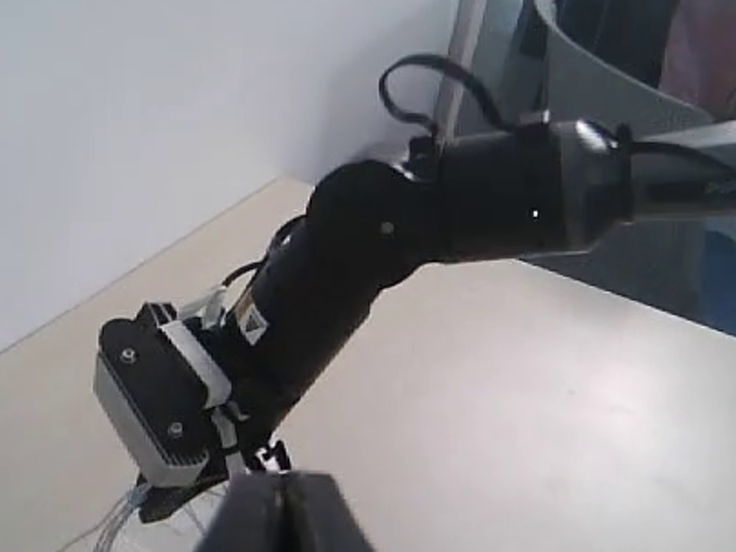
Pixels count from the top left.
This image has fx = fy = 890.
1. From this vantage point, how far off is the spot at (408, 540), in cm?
62
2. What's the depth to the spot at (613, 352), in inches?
34
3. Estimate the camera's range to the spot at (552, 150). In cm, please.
38
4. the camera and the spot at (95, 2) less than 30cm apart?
no
